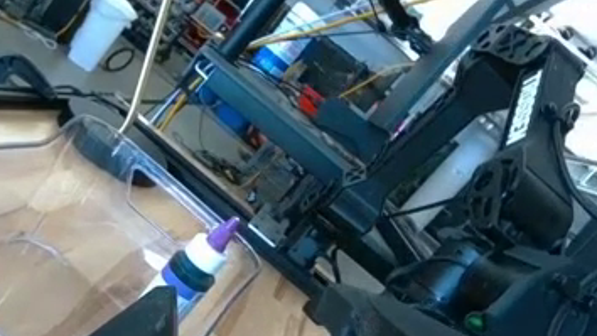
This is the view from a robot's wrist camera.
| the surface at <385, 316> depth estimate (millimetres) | 93 |
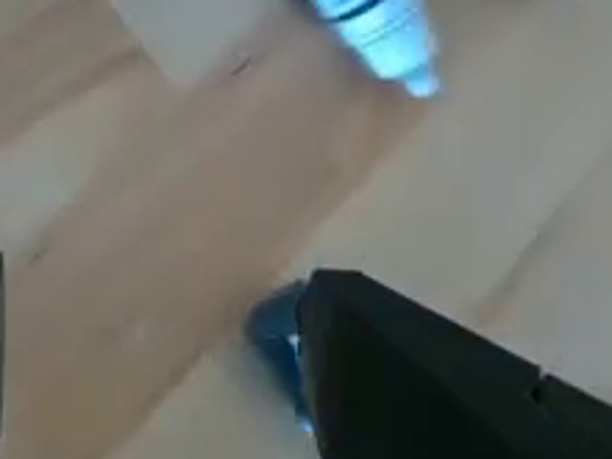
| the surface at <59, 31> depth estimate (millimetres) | 211 |
